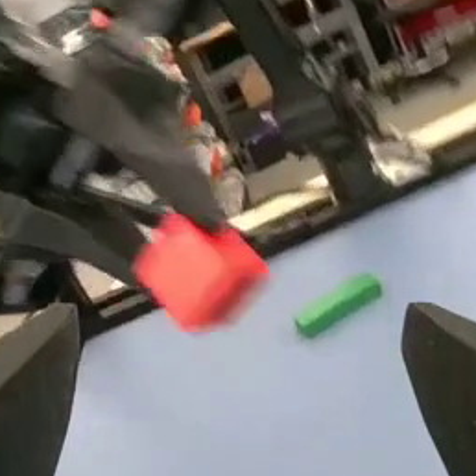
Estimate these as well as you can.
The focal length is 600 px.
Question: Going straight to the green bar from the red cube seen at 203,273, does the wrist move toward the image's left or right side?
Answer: right

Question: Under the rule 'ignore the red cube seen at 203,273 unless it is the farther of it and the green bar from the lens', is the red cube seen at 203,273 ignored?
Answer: yes

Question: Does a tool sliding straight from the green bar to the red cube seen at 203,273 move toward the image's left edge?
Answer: yes

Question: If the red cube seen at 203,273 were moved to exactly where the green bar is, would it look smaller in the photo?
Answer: yes

